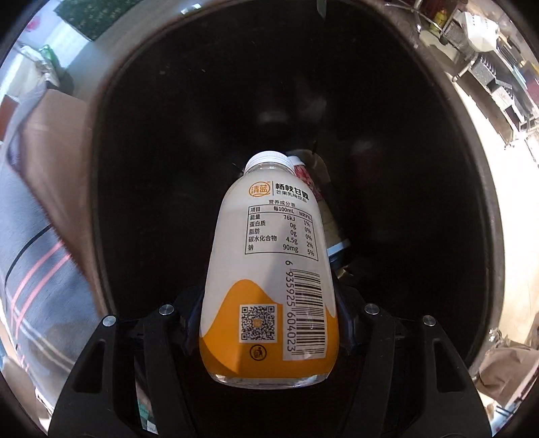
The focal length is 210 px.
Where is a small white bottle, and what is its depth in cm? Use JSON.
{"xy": [270, 327], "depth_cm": 6.0}
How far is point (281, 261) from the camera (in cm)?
7.4
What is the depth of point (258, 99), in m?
0.18
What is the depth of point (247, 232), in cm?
8.2
